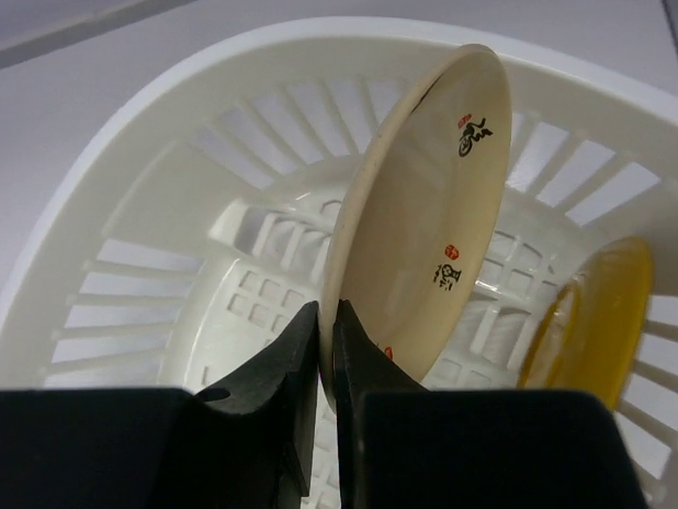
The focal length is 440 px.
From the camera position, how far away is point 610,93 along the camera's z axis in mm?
168

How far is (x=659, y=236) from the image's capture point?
0.218 m

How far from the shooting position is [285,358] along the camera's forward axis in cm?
9.3

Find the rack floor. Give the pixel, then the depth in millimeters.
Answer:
(253,298), 354 millimeters

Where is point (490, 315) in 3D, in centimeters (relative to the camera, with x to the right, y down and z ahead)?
(10.6, 4.3, 30.2)

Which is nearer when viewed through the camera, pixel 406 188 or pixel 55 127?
pixel 406 188

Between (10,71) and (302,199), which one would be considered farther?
(10,71)

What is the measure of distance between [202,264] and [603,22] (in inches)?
14.41

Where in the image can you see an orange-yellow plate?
(599,306)

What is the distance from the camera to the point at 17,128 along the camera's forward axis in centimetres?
44.2

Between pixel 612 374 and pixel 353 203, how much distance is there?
13.3cm

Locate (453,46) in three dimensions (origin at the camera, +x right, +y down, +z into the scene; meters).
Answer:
(0.048, -0.087, 0.179)

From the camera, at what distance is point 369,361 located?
0.299 ft

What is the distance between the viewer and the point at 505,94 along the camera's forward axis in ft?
0.571

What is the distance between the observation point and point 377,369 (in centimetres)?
8.7

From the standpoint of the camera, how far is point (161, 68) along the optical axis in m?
0.409

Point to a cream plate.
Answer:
[429, 207]

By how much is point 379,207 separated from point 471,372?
18.5cm

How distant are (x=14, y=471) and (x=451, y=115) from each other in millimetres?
166

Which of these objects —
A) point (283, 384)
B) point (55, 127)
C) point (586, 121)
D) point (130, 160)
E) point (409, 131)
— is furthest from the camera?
point (55, 127)
